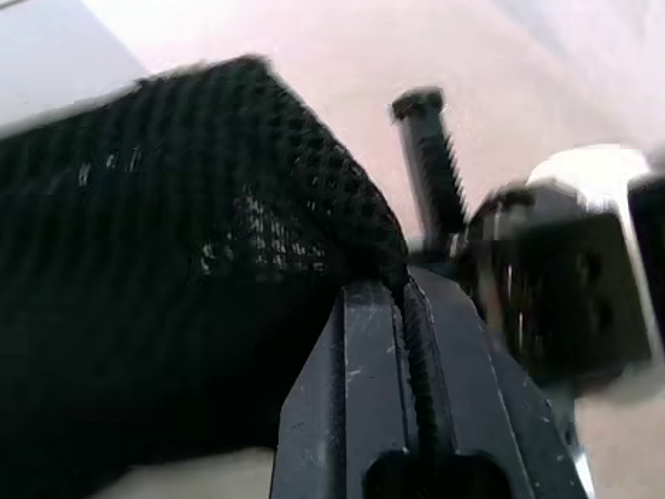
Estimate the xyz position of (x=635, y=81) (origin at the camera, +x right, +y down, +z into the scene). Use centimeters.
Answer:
(16.9, -9.4, 30.8)

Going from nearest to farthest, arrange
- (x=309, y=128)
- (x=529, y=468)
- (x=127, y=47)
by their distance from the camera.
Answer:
(x=529, y=468) < (x=309, y=128) < (x=127, y=47)

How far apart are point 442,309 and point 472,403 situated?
0.016m

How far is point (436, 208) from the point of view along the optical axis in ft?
0.437

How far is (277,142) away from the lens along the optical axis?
10.0 centimetres

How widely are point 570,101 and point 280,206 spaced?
0.241 m

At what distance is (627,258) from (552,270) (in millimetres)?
15

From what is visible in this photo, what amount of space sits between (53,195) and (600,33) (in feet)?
1.050

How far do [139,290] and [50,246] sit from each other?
0.76 inches

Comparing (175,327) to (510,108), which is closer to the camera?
(175,327)

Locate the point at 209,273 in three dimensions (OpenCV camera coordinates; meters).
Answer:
(-0.023, 0.005, 0.105)

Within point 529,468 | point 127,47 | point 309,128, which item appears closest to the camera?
point 529,468

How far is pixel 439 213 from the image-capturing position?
5.17 inches

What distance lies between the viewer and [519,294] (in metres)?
0.120

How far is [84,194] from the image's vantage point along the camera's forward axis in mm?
106

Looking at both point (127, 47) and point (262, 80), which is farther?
point (127, 47)

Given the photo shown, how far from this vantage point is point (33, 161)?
108 mm

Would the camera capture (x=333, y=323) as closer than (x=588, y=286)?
Yes

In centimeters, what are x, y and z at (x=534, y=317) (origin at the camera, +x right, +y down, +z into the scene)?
(4.4, 1.5, 11.9)

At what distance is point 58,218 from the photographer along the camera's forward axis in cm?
10.7

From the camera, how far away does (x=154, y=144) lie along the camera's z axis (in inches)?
4.15

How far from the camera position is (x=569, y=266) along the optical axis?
0.115 metres
